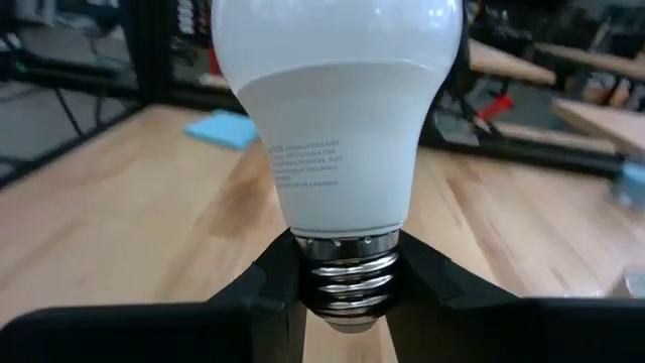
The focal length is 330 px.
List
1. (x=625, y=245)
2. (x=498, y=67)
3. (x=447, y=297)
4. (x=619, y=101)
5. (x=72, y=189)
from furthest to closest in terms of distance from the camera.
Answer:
1. (x=619, y=101)
2. (x=498, y=67)
3. (x=625, y=245)
4. (x=72, y=189)
5. (x=447, y=297)

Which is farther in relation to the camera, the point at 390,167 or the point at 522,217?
the point at 522,217

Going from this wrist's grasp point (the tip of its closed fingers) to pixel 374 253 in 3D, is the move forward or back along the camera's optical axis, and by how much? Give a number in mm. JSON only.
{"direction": "back", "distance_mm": 31}

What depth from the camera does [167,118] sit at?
1.354 ft

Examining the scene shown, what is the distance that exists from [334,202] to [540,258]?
0.278 m

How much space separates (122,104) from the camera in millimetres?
429

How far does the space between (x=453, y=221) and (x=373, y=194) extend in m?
0.257

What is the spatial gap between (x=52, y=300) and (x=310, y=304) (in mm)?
180

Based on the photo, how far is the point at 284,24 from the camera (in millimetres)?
61

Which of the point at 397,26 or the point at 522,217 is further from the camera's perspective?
the point at 522,217

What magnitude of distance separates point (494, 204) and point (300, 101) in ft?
1.100

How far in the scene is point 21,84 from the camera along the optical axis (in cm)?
43.6

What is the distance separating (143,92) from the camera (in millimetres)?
433

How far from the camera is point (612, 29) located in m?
2.968

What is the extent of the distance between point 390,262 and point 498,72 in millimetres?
1504

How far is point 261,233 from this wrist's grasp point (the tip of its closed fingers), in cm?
15.5

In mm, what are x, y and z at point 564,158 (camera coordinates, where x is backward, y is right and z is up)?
(-444, 334, 27)

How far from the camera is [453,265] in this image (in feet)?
0.243

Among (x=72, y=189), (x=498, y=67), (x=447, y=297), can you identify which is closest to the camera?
(x=447, y=297)

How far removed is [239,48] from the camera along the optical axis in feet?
0.216

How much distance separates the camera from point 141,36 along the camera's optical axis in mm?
402

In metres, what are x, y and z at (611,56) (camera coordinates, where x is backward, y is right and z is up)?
(-2.884, 2.579, 1.080)

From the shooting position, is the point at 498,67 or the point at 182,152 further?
the point at 498,67

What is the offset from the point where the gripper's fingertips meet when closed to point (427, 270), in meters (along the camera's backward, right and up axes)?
(0.037, 0.013, -0.002)

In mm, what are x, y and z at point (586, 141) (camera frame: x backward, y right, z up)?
(-585, 478, 67)

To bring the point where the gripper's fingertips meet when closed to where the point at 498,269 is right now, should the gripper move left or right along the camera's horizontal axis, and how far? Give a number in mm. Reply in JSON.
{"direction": "right", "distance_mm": 127}

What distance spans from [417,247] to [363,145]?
0.108 ft
